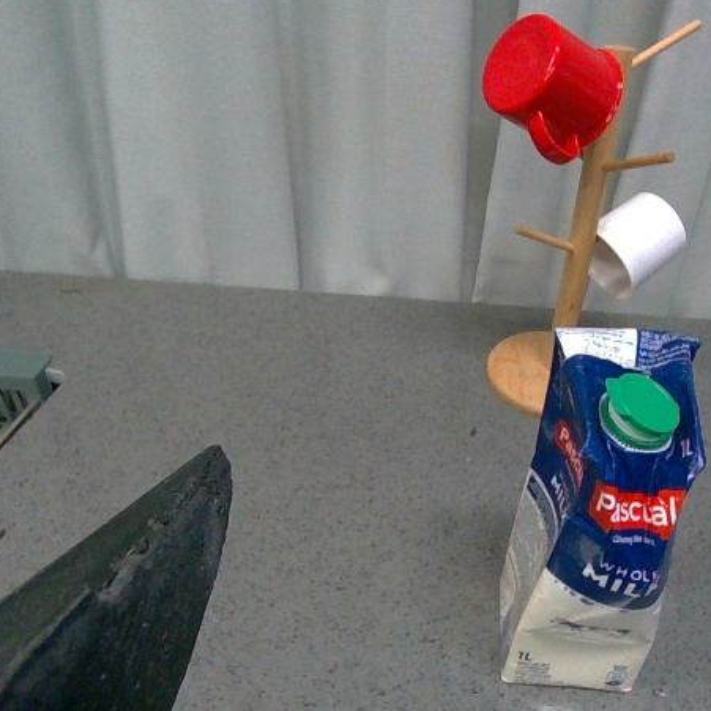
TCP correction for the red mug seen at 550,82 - right: 6.6cm, up: 1.9cm
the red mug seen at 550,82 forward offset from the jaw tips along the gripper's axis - 34.4cm
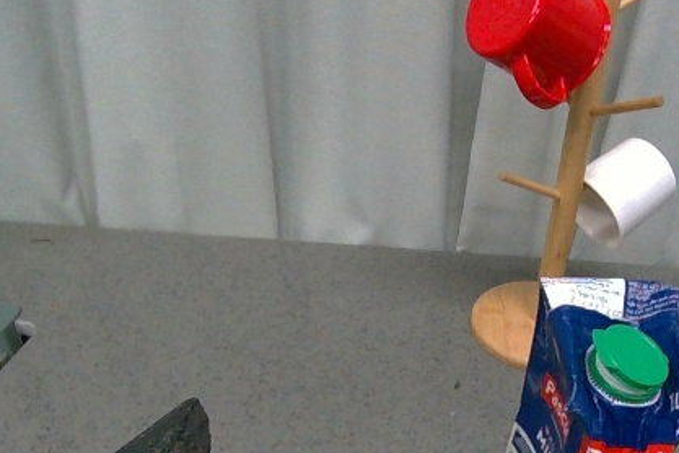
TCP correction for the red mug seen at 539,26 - right: 6.6cm, up: 1.7cm
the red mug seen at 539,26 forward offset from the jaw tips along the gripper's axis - 34.6cm
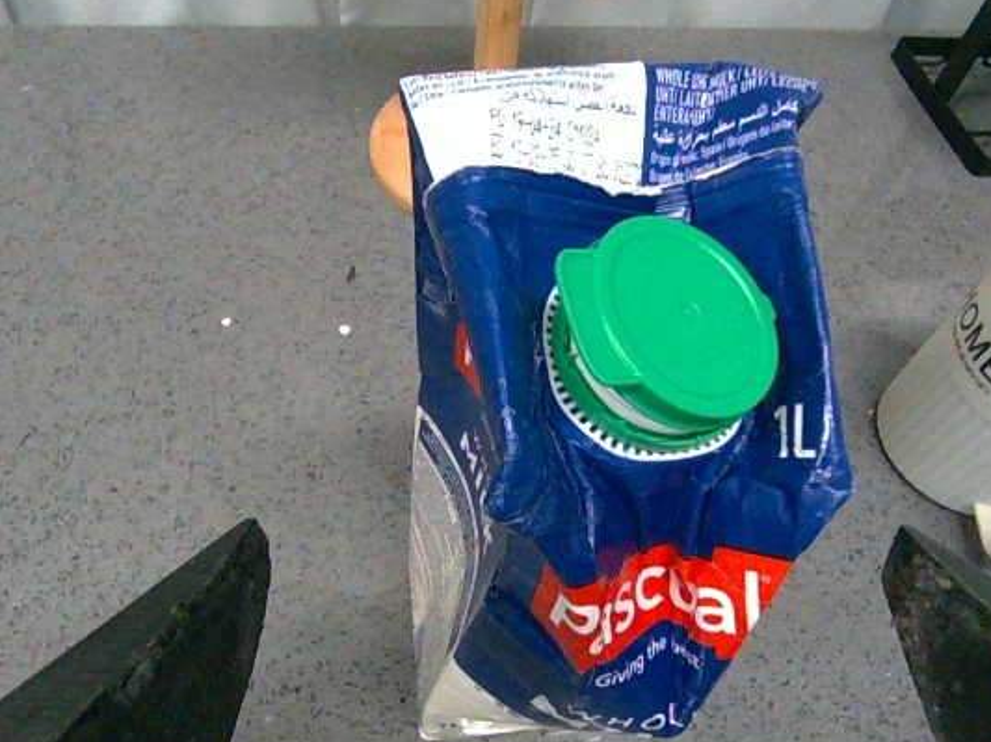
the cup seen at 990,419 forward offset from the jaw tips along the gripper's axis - 15.3cm
